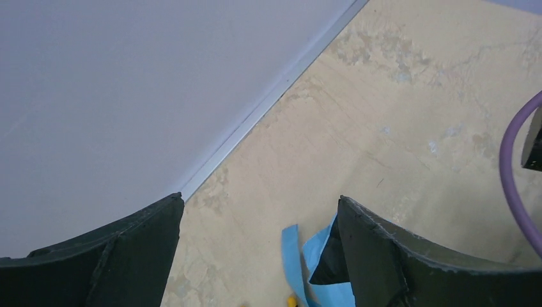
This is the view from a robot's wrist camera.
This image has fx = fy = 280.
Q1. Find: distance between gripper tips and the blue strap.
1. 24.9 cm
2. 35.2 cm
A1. 1

